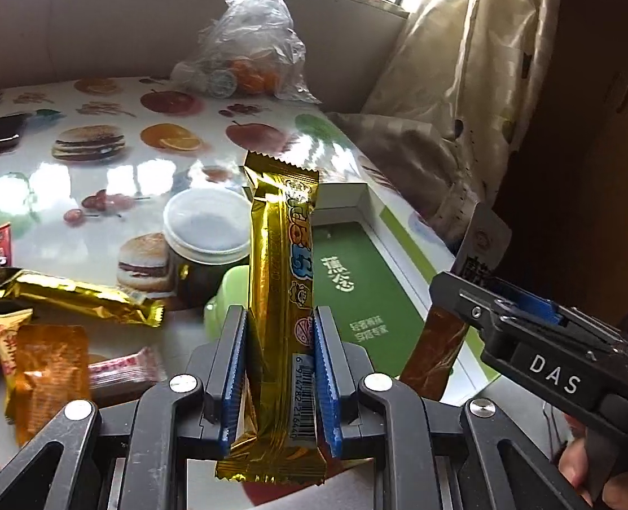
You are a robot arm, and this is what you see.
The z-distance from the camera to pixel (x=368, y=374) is 85 mm.
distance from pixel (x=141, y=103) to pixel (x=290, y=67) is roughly 230 mm
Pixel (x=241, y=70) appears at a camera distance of 486 mm.
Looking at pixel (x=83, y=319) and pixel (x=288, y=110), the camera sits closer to pixel (x=83, y=319).
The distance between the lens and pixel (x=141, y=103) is 425 mm.
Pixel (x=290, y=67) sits 464 mm from the camera.
